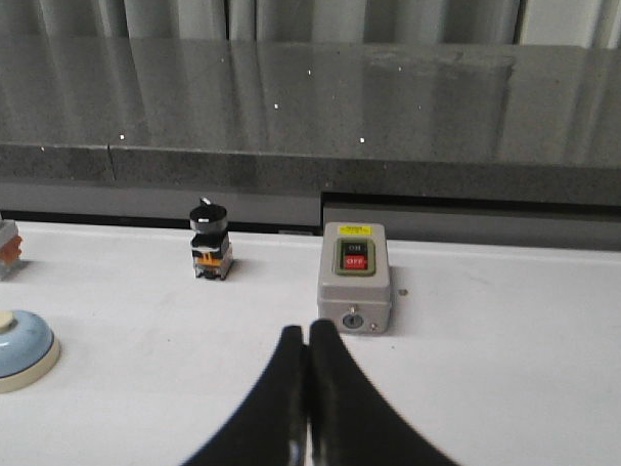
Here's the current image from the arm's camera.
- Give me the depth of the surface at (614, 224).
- roughly 51.7cm
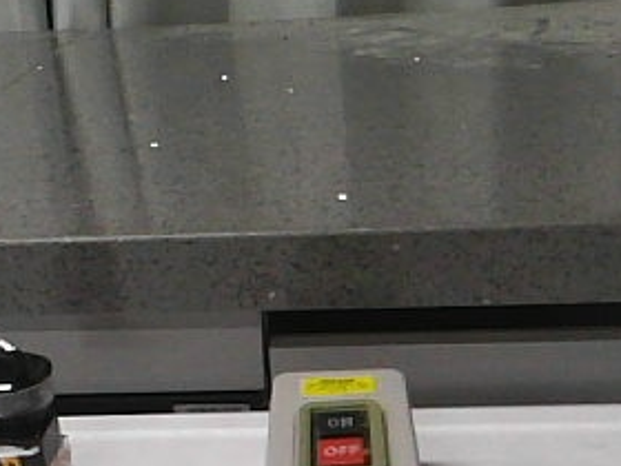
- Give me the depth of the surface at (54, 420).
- roughly 45.0cm
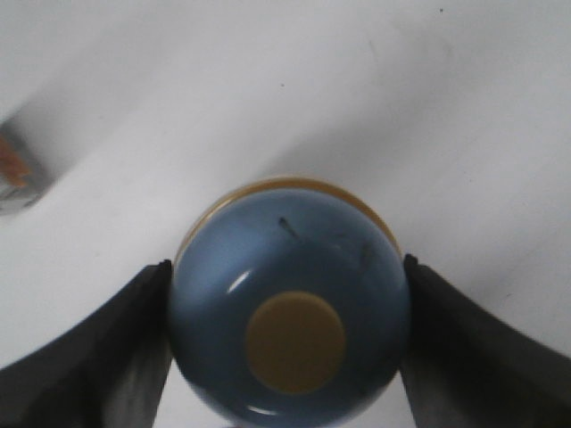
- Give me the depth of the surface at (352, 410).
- roughly 9.2cm
